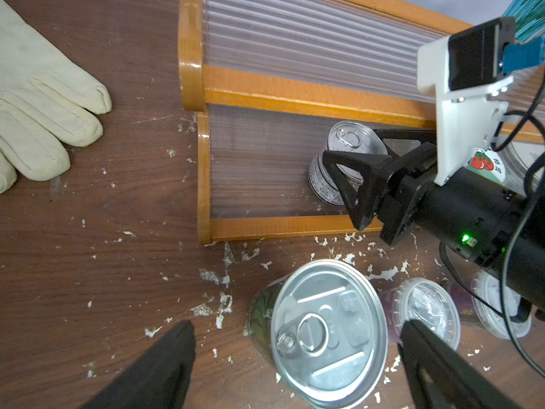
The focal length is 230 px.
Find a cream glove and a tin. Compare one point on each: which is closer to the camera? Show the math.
Cream glove: at (30, 94), depth ≈ 22.9 cm
Tin: at (316, 320), depth ≈ 13.6 cm
Comparison: 13.6 < 22.9
Closer to the camera: tin
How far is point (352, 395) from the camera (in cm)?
12.7
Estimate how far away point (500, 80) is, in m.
0.129
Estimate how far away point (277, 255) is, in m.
0.262
